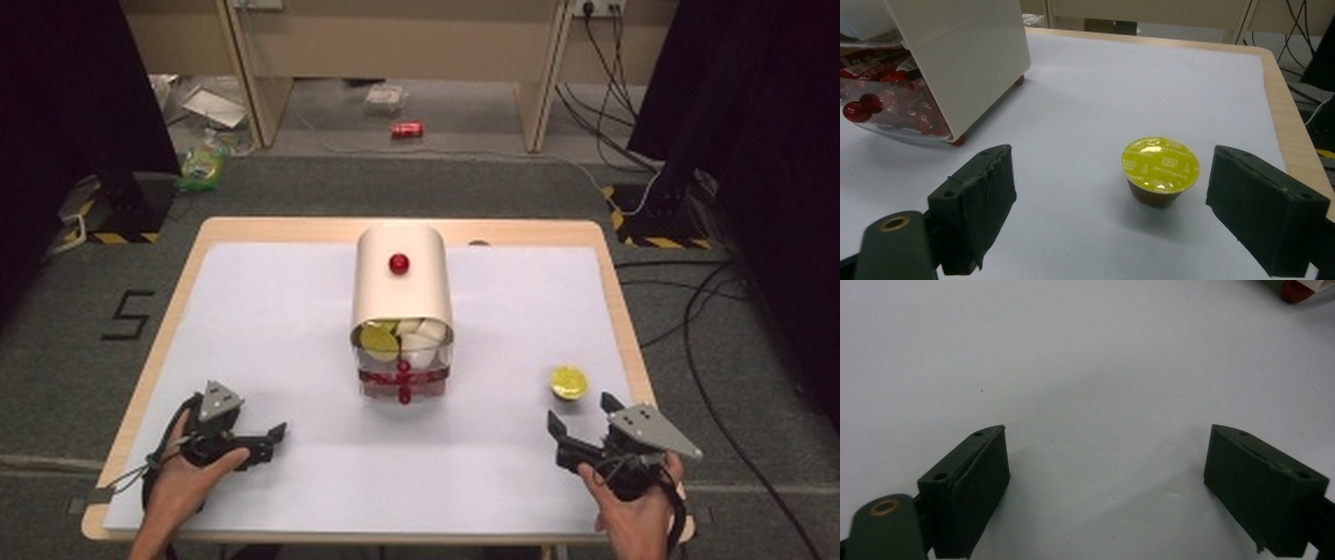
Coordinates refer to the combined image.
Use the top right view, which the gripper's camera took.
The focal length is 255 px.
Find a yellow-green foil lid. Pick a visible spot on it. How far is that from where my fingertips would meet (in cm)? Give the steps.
Where the fingertips would meet: pixel (1107, 154), depth ≈ 11.2 cm
Yellow-green foil lid: pixel (1160, 171), depth ≈ 16.7 cm
Forward = object depth − fingertip depth = 16.7 − 11.2 = 5.5 cm
Right of the fingertips ≈ 4.0 cm
Down from the fingertips ≈ 1.4 cm
Distance = √(forward² + right² + down²) = √(5.5² + 4.0² + 1.4²) = 6.9 cm
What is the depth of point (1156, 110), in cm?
28.4
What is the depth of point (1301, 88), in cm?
158.7
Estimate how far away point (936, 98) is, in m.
0.199
